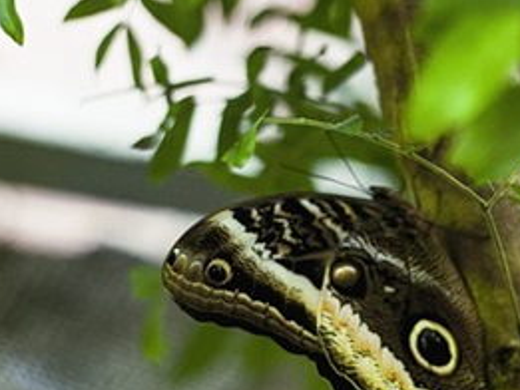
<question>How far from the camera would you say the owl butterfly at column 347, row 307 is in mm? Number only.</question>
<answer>695</answer>
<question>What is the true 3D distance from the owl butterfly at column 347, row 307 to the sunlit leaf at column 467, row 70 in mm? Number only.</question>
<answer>213</answer>
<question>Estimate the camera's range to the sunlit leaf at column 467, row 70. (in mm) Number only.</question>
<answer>488</answer>
